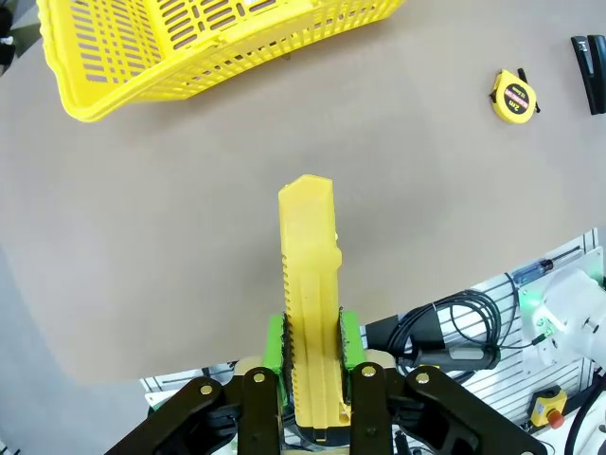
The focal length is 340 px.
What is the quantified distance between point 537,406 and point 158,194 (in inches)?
34.48

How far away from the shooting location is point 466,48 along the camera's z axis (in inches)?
13.72

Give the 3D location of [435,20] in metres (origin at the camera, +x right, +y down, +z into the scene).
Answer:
(0.159, -0.276, 0.342)

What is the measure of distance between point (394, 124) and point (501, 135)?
0.144m

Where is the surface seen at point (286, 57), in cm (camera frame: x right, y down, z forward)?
(-2.5, -22.0, 36.7)

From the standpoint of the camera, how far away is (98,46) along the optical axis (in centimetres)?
24.6

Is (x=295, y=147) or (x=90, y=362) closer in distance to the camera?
(x=295, y=147)

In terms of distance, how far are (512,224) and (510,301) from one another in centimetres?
25.7

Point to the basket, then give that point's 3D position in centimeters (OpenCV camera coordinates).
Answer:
(188, 47), at (-8.0, -13.1, 19.5)

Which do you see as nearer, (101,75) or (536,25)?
(101,75)

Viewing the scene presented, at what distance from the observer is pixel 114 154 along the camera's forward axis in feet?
1.337

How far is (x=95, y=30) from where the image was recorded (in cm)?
24.2

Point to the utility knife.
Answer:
[311,285]

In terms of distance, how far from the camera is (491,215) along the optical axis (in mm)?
399

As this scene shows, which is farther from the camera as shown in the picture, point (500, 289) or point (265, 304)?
point (500, 289)

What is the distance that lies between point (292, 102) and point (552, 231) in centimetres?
39.7

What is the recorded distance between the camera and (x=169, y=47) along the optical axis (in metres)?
0.365

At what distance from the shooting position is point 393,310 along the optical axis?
17.30 inches

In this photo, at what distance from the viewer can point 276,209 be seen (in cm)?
41.4
